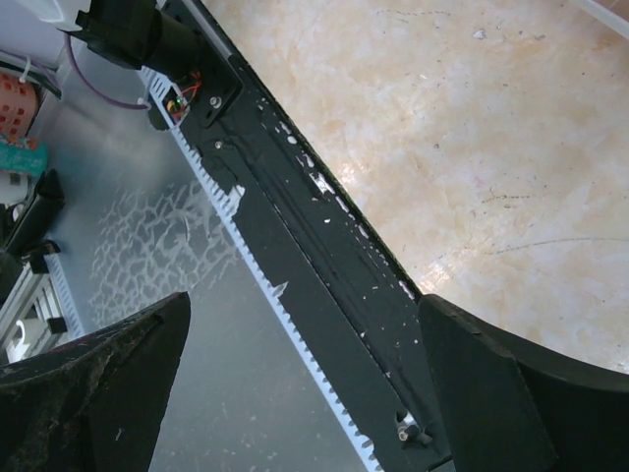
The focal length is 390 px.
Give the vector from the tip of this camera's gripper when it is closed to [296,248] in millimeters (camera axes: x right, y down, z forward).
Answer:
(-14, -11, 236)

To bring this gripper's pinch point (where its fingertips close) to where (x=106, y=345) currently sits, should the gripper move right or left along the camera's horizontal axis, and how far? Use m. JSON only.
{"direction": "left", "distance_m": 0.044}

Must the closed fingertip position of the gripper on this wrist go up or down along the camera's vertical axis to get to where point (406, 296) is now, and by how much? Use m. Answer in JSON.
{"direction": "down", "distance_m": 0.028}

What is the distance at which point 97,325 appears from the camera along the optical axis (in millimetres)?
587

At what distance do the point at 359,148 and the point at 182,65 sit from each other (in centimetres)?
24.9

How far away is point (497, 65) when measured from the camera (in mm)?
290

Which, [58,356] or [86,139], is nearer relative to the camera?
[58,356]

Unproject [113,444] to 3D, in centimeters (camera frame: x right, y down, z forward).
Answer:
(-4.7, 4.8, 9.0)

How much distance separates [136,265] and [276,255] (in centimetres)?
25.0

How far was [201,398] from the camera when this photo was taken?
45.2 cm

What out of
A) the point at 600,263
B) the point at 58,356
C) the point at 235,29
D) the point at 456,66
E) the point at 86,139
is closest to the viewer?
the point at 58,356

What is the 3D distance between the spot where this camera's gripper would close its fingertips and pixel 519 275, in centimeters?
20.2

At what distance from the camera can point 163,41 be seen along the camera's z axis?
41.8 cm

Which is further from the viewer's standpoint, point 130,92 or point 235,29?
point 130,92

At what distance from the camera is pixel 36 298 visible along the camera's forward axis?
71.8 centimetres

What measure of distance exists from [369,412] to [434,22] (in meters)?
0.337

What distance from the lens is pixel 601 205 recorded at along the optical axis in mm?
253

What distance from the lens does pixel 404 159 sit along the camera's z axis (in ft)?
1.084

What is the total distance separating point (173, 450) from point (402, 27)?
0.535m

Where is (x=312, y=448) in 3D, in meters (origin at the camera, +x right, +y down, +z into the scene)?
(-0.002, 0.202, 0.369)

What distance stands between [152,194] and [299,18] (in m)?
0.290

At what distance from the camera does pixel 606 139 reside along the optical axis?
253mm

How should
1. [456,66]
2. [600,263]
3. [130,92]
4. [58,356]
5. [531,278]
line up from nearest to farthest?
1. [58,356]
2. [600,263]
3. [531,278]
4. [456,66]
5. [130,92]

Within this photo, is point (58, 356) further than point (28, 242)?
No

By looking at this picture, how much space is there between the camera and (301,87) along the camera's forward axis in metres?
0.393

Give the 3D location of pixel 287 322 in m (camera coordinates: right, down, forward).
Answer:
(-0.027, 0.084, 0.389)

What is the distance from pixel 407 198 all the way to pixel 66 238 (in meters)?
0.600
